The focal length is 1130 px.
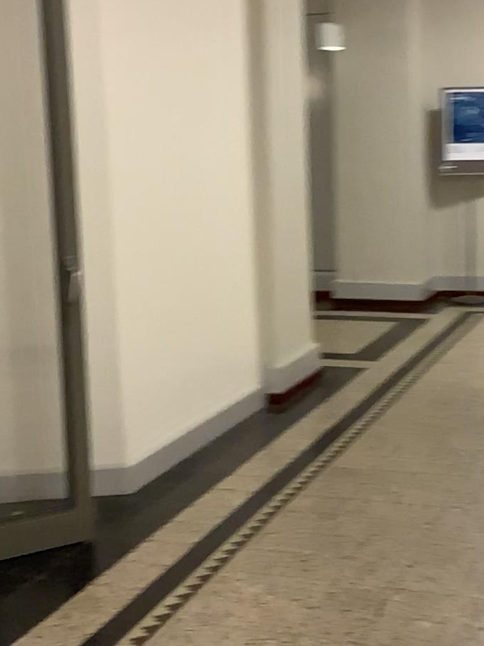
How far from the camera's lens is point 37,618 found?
12.1 ft

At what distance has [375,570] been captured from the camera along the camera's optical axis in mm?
3916

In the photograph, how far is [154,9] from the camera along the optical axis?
16.1 feet

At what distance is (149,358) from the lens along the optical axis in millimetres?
5016

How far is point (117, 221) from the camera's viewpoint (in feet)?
15.6

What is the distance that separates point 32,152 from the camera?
460cm

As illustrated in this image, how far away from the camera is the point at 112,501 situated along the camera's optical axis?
4711 millimetres

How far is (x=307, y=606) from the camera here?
365 centimetres

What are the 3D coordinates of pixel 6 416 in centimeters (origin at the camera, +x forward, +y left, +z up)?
(480, 98, -38)

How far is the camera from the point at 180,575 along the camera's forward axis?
3959 millimetres
